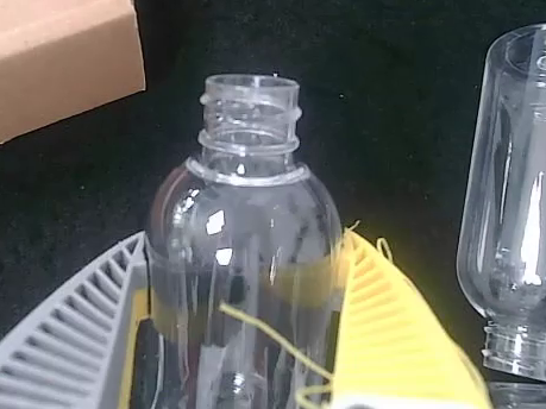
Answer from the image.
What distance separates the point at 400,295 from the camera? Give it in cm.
10.9 cm.
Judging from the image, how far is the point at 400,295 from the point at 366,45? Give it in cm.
18.9 cm.
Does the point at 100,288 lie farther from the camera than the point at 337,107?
Nope.
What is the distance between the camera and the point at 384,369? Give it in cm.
9.2 cm.
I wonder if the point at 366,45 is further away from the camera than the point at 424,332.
Yep.
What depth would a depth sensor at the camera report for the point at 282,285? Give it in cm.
11.0 cm.
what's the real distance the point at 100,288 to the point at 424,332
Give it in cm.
6.4 cm.
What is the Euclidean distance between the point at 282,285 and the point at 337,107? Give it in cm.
16.2 cm.
